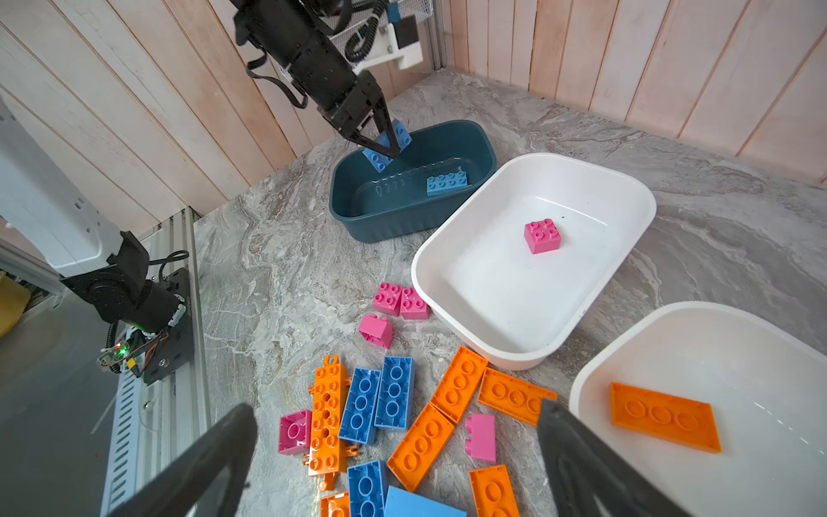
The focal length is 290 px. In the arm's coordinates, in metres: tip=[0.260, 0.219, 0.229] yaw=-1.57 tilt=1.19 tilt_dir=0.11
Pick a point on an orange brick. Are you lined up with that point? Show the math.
Orange brick: pixel (423, 442)
Spot straight below the gripper: (457, 477)
Gap right in the picture ~ -0.027 m
Gap up in the picture ~ 0.025 m
Picture right, in the arm's axes = (cos(yaw), sin(yaw)) = (cos(-1.57), sin(-1.57)) = (0.001, -1.000)
Picture up, in the arm's axes = (-sin(yaw), cos(yaw)) = (1.000, 0.001)
Move = gap right * picture right + gap up * picture up = -0.027 * (0.001, -1.000) + 0.025 * (1.000, 0.001) = (0.025, 0.027) m
Target = tip + move = (0.260, 0.219) + (0.025, 0.027) = (0.285, 0.246) m
Length of the move = sqrt(0.025**2 + 0.027**2) = 0.037 m
Lined up (within 0.02 m)? 0.037 >= 0.02, so no
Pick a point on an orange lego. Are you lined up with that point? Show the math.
Orange lego: pixel (667, 417)
Spot straight below the gripper: (457, 477)
Gap right in the picture ~ 0.172 m
Gap up in the picture ~ 0.030 m
Picture right, in the arm's axes = (cos(yaw), sin(yaw)) = (cos(-1.57), sin(-1.57)) = (0.001, -1.000)
Picture up, in the arm's axes = (-sin(yaw), cos(yaw)) = (1.000, 0.001)
Move = gap right * picture right + gap up * picture up = 0.172 * (0.001, -1.000) + 0.030 * (1.000, 0.001) = (0.030, -0.172) m
Target = tip + move = (0.260, 0.219) + (0.030, -0.172) = (0.290, 0.047) m
Length of the move = sqrt(0.030**2 + (-0.172)**2) = 0.175 m
Lined up (within 0.02 m)? 0.175 >= 0.02, so no
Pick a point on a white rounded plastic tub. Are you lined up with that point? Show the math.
White rounded plastic tub: pixel (512, 298)
Spot straight below the gripper: (457, 477)
Gap right in the picture ~ 0.087 m
Gap up in the picture ~ 0.153 m
Picture right, in the arm's axes = (cos(yaw), sin(yaw)) = (cos(-1.57), sin(-1.57)) = (0.001, -1.000)
Picture up, in the arm's axes = (-sin(yaw), cos(yaw)) = (1.000, 0.001)
Move = gap right * picture right + gap up * picture up = 0.087 * (0.001, -1.000) + 0.153 * (1.000, 0.001) = (0.153, -0.087) m
Target = tip + move = (0.260, 0.219) + (0.153, -0.087) = (0.413, 0.132) m
Length of the move = sqrt(0.153**2 + (-0.087)**2) = 0.176 m
Lined up (within 0.02 m)? 0.176 >= 0.02, so no
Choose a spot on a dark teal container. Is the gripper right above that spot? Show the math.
Dark teal container: pixel (360, 201)
Spot straight below the gripper: (457, 477)
Gap right in the picture ~ -0.113 m
Gap up in the picture ~ 0.373 m
Picture right, in the arm's axes = (cos(yaw), sin(yaw)) = (cos(-1.57), sin(-1.57)) = (0.001, -1.000)
Picture up, in the arm's axes = (-sin(yaw), cos(yaw)) = (1.000, 0.001)
Move = gap right * picture right + gap up * picture up = -0.113 * (0.001, -1.000) + 0.373 * (1.000, 0.001) = (0.373, 0.113) m
Target = tip + move = (0.260, 0.219) + (0.373, 0.113) = (0.633, 0.332) m
Length of the move = sqrt(0.373**2 + 0.113**2) = 0.390 m
Lined up (within 0.02 m)? 0.390 >= 0.02, so no
